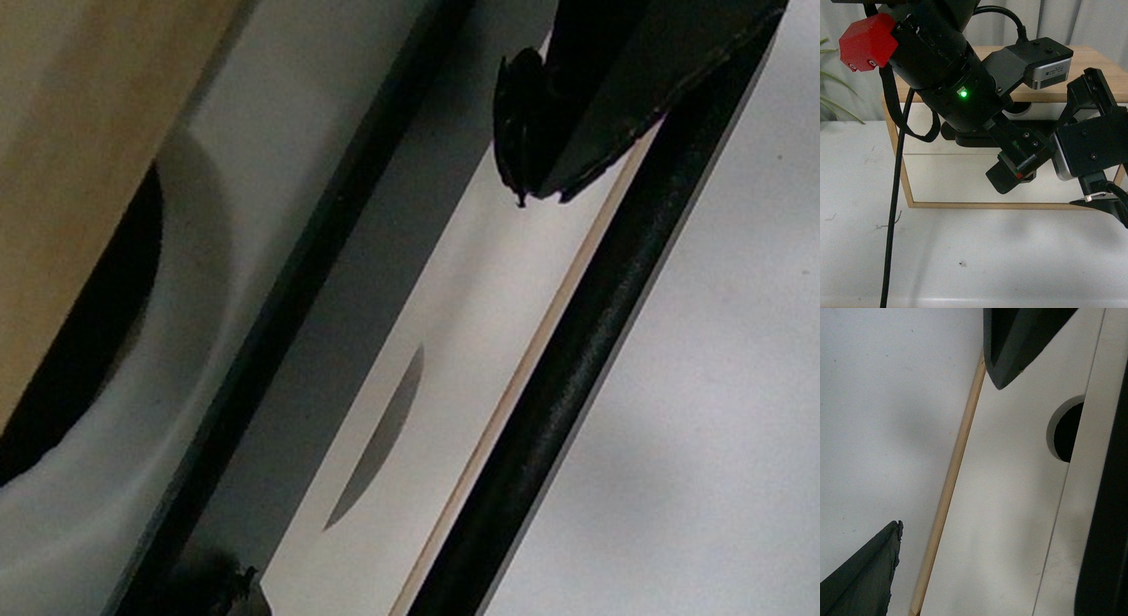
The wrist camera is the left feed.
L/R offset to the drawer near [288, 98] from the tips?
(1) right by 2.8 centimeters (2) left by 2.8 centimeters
(2) left by 2.8 centimeters
